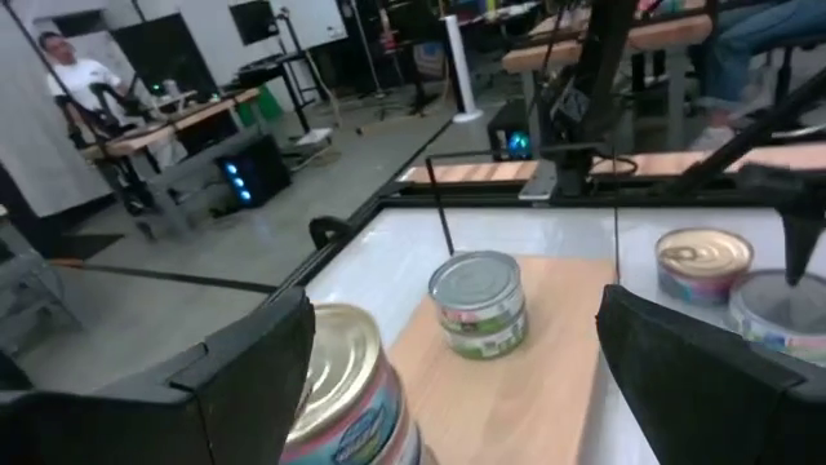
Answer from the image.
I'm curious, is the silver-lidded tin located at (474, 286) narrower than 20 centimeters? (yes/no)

Yes

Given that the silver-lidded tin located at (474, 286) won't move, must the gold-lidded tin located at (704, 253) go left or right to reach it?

left

